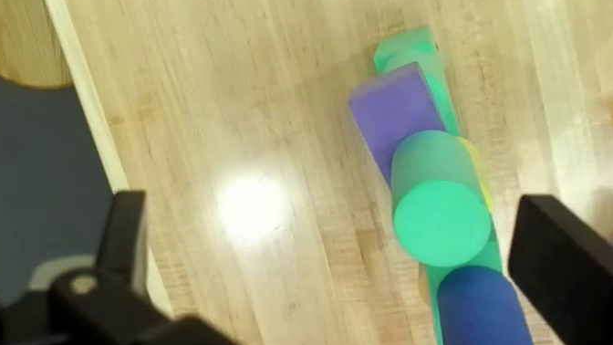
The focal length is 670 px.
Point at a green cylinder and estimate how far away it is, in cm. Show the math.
Pixel: (444, 226)
Edge pixels: (393, 213), (479, 185)
Span in the image = sqrt((479 - 393)**2 + (213 - 185)**2) = 90 px
Real span ~ 3.5 cm
Distance = focal length * real span / span in the image = 670 * 3.5 / 90 = 26.1 cm
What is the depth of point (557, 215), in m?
0.144
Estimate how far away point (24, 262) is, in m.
2.020
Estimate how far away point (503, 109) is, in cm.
49.4
